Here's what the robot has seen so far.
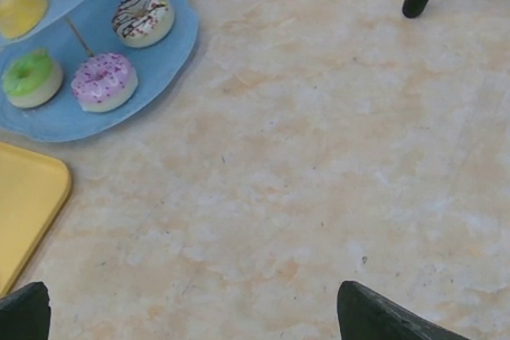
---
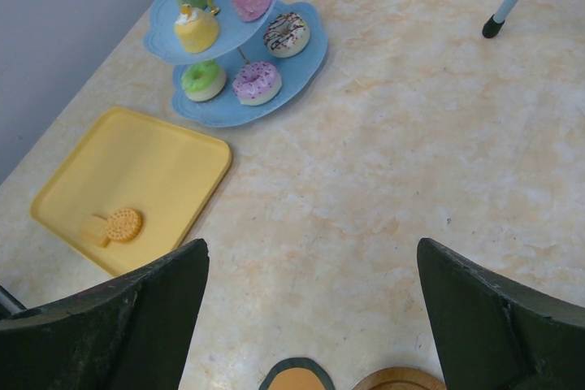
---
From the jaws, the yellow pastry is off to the left as seen in the photo.
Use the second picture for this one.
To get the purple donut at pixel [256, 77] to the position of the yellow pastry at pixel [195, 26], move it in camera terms 6 cm to the left, 4 cm up and 6 cm back.
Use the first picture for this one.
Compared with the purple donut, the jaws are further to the right in the image.
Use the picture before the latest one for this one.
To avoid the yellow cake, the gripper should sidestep right.
